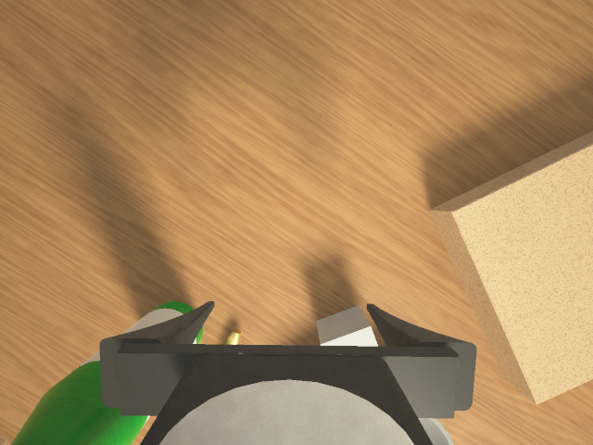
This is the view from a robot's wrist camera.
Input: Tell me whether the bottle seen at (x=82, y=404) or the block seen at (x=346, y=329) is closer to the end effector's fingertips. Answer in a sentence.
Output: Closest is the block.
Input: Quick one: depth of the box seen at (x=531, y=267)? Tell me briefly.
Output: 18.9 cm or so.
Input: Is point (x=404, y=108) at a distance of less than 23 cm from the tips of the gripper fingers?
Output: yes
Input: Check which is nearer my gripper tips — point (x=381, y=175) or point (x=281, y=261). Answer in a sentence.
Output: The answer is point (x=281, y=261).
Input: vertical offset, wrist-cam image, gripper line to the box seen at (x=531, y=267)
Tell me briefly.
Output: Looks like 1.7 cm up.
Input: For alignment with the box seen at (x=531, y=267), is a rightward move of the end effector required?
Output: yes
